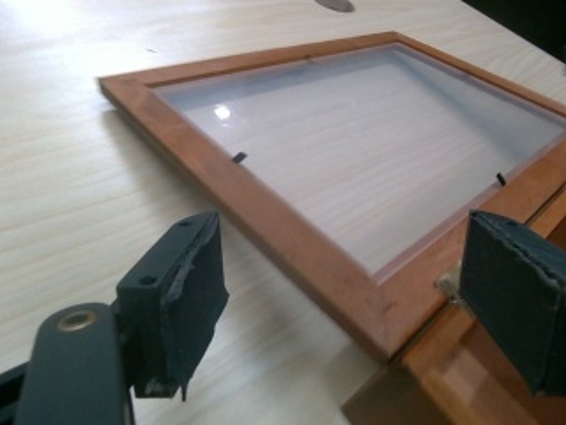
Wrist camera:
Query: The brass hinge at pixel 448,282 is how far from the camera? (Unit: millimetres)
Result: Looks like 114 mm.
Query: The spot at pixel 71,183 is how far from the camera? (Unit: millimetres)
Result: Looks like 178 mm.
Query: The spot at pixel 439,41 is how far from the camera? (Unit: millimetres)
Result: Looks like 399 mm.
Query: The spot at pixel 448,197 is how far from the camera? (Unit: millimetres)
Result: Looks like 231 mm.
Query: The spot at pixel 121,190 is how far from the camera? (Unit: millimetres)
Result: Looks like 182 mm.
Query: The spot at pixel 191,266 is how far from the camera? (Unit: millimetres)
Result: Looks like 77 mm.
